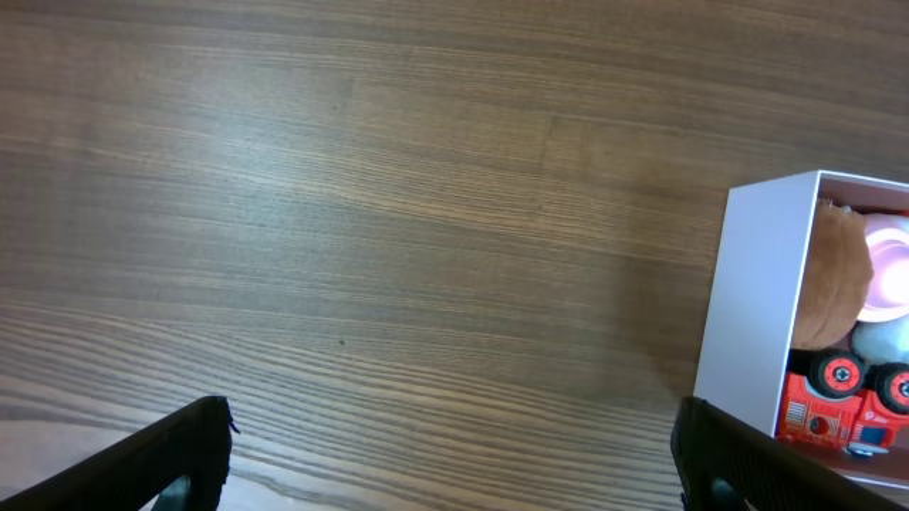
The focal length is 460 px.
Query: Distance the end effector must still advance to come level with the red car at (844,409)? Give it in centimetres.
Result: around 17.0 centimetres
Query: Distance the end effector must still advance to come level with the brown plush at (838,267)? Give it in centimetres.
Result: around 18.9 centimetres
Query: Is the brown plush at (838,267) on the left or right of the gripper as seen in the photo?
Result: right
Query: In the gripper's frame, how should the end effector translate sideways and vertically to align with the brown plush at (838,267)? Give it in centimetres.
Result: 24.6 centimetres to the right, 6.3 centimetres down
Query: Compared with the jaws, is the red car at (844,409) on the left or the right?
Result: right
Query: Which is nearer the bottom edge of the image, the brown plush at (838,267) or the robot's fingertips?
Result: the robot's fingertips
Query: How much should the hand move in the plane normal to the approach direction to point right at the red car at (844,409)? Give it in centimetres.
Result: 27.3 centimetres to the right, 16.5 centimetres down
